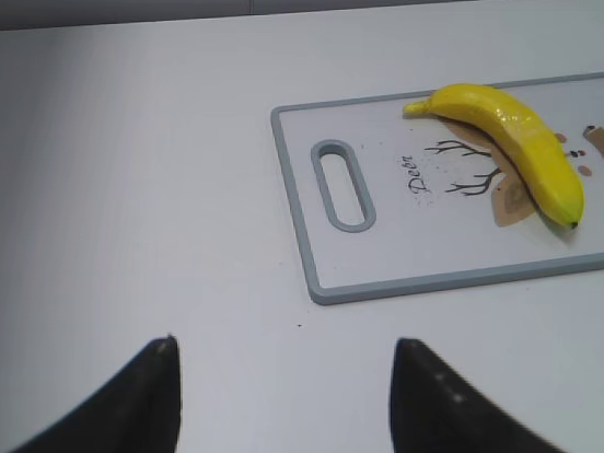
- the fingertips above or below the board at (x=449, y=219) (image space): below
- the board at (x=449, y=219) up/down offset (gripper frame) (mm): down: 67
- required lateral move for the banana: right
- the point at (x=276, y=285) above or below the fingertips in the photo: above
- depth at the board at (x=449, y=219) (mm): 436
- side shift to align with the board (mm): right: 137
